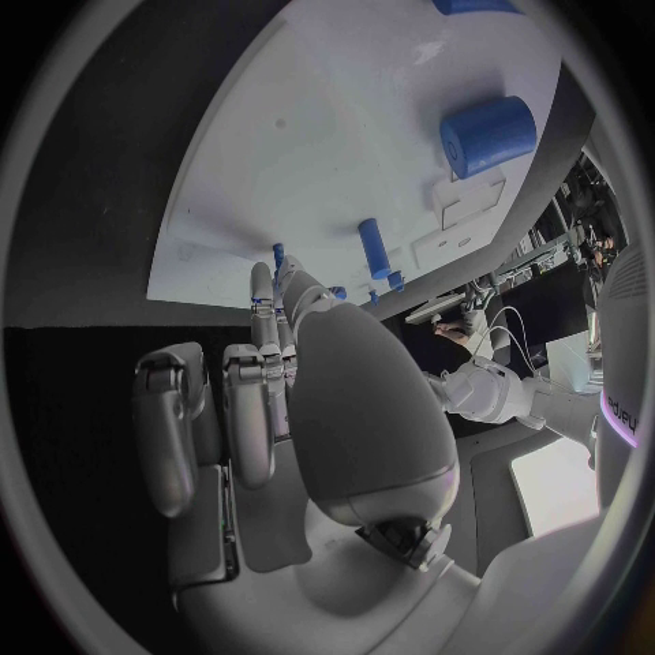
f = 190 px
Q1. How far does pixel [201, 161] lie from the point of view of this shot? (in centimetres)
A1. About 6.0 centimetres.

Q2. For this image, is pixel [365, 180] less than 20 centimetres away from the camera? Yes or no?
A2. yes

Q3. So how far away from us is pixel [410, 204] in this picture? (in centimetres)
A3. About 13.9 centimetres.

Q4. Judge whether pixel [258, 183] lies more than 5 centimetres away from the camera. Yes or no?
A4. yes

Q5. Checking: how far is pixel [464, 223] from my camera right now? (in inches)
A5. About 6.8 inches from the camera.

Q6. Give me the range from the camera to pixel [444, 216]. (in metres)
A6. 0.130 metres.

